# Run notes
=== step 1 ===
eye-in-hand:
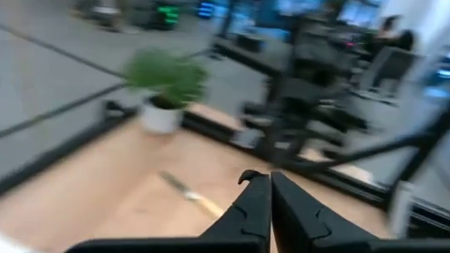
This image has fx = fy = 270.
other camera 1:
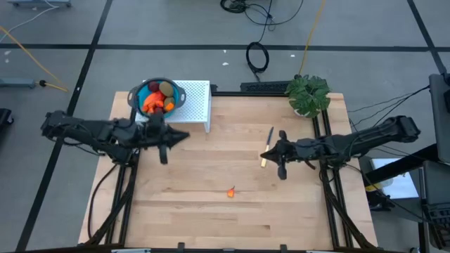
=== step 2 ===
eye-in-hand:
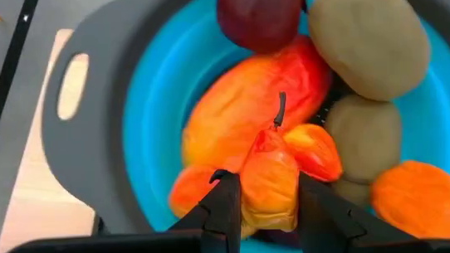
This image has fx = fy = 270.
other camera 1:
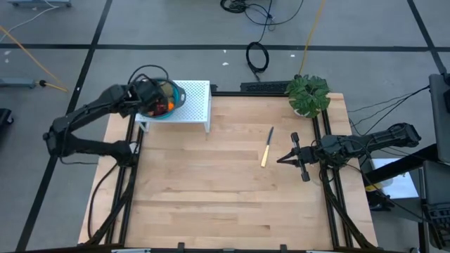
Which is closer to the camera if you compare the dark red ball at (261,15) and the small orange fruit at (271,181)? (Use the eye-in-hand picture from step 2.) small orange fruit
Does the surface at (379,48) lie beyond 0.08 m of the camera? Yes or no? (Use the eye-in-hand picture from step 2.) yes
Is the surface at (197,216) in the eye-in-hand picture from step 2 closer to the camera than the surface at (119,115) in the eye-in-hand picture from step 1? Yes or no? yes
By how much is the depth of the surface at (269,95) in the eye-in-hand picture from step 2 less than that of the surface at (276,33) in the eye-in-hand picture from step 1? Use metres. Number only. 1.042
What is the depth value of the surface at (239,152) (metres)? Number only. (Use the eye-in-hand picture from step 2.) 0.144
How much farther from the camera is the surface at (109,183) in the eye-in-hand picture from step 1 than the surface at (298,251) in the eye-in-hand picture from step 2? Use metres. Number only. 0.401
